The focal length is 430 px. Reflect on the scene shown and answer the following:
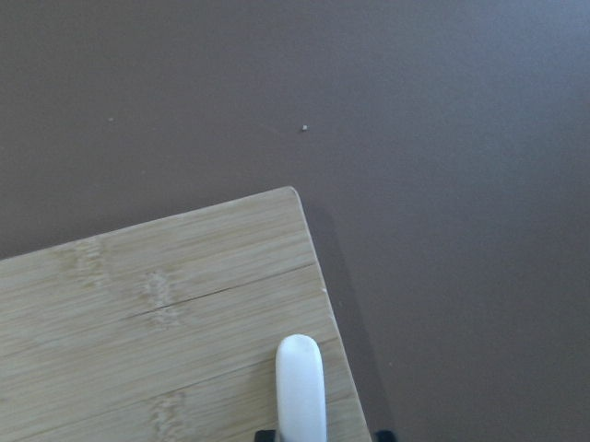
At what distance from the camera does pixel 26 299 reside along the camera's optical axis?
0.155m

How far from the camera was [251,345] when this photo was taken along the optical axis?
0.535ft

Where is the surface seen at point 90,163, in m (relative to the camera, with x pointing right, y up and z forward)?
(-0.087, 0.026, 0.182)

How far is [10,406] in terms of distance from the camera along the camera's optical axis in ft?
0.489

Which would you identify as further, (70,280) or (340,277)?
(340,277)

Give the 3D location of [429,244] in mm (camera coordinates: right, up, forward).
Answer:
(61, -10, 197)

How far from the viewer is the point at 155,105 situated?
189mm

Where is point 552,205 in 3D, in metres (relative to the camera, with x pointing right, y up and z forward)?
(0.125, 0.009, 0.208)

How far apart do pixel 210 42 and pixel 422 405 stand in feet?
0.616

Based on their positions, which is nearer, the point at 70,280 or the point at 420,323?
the point at 70,280

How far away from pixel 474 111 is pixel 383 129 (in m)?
0.047

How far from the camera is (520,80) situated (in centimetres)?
21.5

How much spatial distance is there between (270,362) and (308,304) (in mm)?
26

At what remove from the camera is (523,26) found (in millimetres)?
220

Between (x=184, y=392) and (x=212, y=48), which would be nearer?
(x=184, y=392)

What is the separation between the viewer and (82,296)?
0.519ft

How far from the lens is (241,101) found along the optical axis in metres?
0.195

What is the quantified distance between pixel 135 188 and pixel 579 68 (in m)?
0.228

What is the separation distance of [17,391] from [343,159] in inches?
6.15

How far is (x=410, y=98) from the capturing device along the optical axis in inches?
8.11

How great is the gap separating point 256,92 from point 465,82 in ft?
0.337
